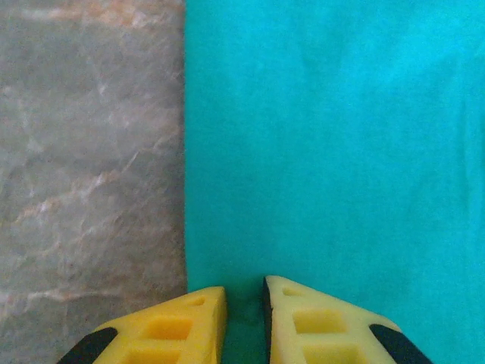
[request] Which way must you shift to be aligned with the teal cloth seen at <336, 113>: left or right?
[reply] right
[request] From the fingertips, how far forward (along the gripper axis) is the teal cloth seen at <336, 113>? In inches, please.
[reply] around 1.3 in
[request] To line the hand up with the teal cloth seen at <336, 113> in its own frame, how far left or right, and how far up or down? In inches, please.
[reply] 1.2 in to the right; 1.9 in up
